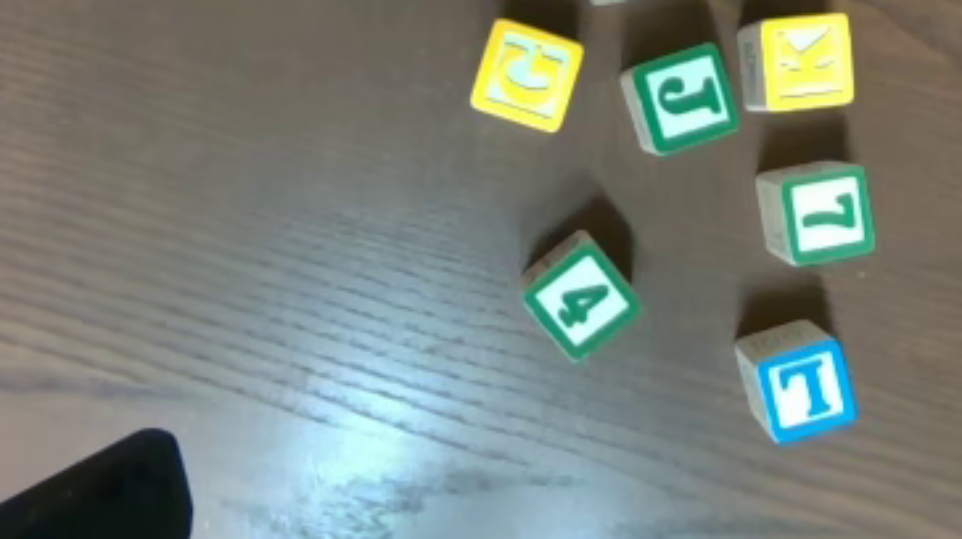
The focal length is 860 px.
(1) In a photo editor, should I drag the cube at (x=796, y=384) right or left to bring it horizontally closer to the yellow block at (x=532, y=59)? Format: JSON
Solution: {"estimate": "left"}
(2) Loading items starting from the right side of the image, is the yellow block at (x=532, y=59) loaded after or before the cube at (x=796, y=384)? Format: JSON
Solution: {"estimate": "after"}
